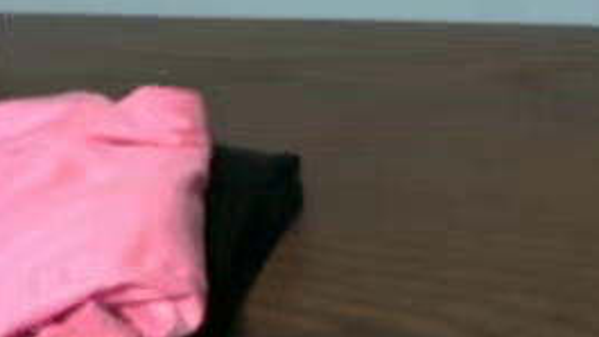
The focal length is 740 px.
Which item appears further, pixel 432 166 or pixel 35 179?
pixel 432 166

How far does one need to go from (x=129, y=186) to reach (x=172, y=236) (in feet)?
0.117

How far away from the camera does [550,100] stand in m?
0.476

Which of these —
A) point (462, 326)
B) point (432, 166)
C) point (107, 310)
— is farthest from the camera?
point (432, 166)

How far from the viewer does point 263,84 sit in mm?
551

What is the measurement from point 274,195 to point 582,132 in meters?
0.194

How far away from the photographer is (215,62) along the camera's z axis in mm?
593

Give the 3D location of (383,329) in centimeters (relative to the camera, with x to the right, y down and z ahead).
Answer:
(3.8, 7.1, 32.9)

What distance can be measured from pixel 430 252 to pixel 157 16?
419 millimetres

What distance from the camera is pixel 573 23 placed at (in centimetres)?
57.3

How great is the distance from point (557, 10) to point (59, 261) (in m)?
0.435

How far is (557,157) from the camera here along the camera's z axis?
41.8 centimetres

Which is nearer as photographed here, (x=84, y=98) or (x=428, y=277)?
(x=428, y=277)

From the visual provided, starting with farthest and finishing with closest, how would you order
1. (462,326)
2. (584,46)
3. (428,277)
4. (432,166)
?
(584,46) > (432,166) > (428,277) > (462,326)

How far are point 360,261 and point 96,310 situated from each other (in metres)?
0.133

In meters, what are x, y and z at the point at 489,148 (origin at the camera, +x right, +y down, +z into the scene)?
(0.115, -0.012, 0.436)

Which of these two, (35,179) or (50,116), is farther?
(50,116)

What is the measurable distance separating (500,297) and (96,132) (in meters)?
0.206

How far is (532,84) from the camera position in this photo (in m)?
0.497

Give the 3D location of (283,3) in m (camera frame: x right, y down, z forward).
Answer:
(-0.012, -0.143, 0.647)

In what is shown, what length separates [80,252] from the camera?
30.1 centimetres

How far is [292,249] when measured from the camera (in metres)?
0.387

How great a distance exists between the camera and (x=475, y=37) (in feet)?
1.888
